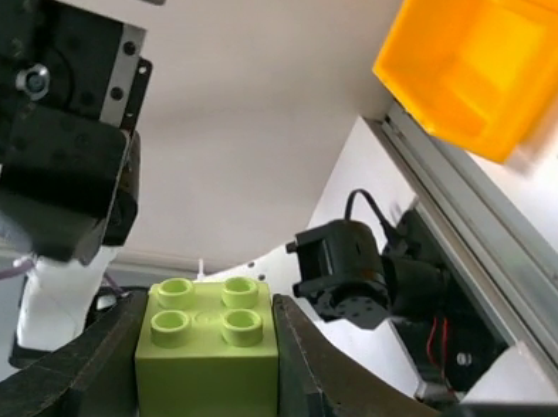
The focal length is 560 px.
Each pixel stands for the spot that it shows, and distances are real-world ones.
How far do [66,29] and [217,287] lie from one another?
15.0 cm

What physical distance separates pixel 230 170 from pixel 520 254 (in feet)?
1.35

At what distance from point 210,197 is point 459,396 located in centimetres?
43.5

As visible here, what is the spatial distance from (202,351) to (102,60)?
0.538 feet

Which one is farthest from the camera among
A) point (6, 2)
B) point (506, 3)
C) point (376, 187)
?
point (376, 187)

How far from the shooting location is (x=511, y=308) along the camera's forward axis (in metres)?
0.49

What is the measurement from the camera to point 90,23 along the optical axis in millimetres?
233

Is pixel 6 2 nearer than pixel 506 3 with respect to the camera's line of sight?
Yes

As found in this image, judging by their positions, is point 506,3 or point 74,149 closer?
point 74,149

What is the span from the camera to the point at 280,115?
2.462 ft

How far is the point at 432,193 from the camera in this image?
0.62 meters

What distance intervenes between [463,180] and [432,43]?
14.4 centimetres

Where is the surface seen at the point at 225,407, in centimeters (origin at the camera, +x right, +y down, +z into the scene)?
(-1.2, 4.4, 12.0)

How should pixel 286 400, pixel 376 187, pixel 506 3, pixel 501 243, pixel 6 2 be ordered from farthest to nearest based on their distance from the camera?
pixel 376 187
pixel 501 243
pixel 506 3
pixel 6 2
pixel 286 400

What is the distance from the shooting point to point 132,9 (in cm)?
63.0

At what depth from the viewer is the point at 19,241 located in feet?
0.57

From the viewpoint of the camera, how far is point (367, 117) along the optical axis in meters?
0.77

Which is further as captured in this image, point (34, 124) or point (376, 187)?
point (376, 187)

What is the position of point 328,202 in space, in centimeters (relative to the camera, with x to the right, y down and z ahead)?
(7.0, -0.9, 82.1)

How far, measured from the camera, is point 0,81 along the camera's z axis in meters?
0.23

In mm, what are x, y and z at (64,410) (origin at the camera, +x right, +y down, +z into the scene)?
(-29, 28, 73)

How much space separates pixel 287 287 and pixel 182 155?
1.046 ft

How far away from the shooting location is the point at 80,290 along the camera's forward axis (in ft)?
1.46
